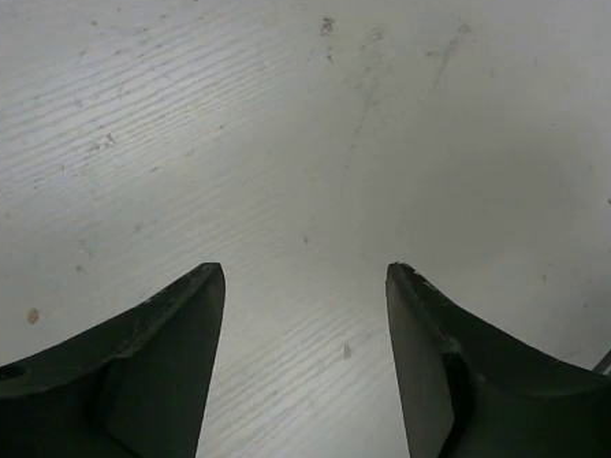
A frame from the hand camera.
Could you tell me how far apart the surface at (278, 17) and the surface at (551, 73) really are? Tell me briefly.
I'd say 0.202 metres.
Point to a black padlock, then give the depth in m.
This image doesn't seem to have a black padlock in it.
